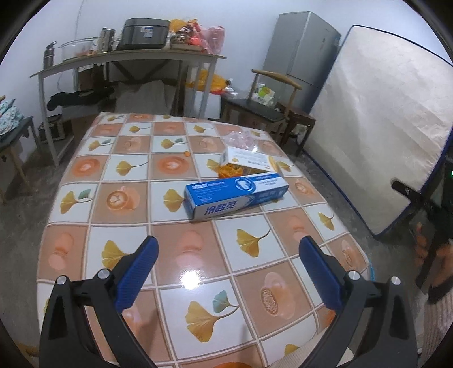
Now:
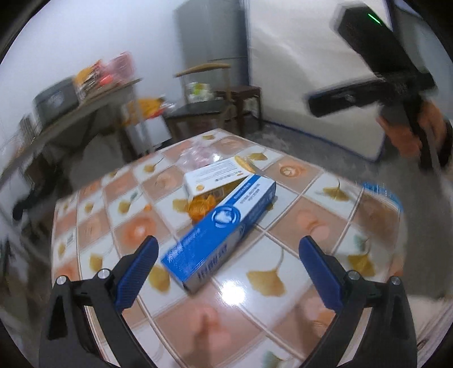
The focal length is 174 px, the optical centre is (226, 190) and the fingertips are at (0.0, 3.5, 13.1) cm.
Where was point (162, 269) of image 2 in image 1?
[181, 194]
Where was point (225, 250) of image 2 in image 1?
[233, 206]
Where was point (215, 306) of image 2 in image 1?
[204, 237]
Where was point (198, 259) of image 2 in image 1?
[214, 198]
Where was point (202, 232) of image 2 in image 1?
[224, 185]
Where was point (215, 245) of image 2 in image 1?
[229, 197]
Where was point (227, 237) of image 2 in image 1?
[239, 197]
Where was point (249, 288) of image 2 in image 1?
[234, 239]
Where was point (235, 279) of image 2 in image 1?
[228, 229]
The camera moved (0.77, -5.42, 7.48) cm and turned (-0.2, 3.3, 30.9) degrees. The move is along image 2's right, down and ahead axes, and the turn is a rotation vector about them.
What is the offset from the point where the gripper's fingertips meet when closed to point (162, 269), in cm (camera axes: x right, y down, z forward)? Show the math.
In image 1: (181, 194)
Lens distortion: too large to triangulate
Depth by eye ~ 20.7 cm
Right of the camera ~ -8.7 cm
Down from the camera ~ 10.7 cm
From the fingertips = (right, down, depth) - fingertips = (-8.7, 10.7, 20.7) - (0.0, 3.5, 13.1) = (-8.7, 7.2, 7.6) cm
Between the fingers? no
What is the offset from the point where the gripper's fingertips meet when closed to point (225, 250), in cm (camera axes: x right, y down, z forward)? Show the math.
In image 1: (233, 206)
Lens distortion: small
With the camera's turn undone = (233, 206) rotated by (0.2, -3.3, -30.9) degrees = (230, 202)
Parallax in y = 202 - 250 = -48 px
Pixels from centre = 202 - 190 = 12 px
Depth = (focal length * move down - pixels from centre * move ahead) / parallax = (174 * (-5.42) - 12 * 7.48) / (-48) = (-943.08 - 89.76) / (-48) = -1032.84 / (-48) = 21.5 cm
Right of the camera ~ -0.1 cm
Down from the camera ~ 7.7 cm
From the fingertips = (right, down, depth) - fingertips = (-0.1, 7.7, 21.5) - (0.0, 3.5, 13.1) = (-0.1, 4.2, 8.4) cm
Between the fingers? no
